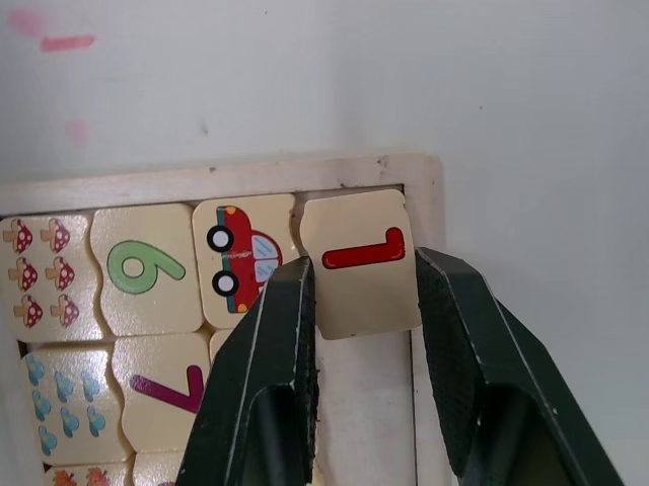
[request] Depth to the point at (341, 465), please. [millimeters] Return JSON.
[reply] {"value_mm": 119}
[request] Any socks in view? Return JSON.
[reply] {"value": false}
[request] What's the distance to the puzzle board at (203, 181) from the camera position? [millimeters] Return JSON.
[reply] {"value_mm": 106}
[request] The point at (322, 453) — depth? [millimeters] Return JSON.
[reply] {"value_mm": 118}
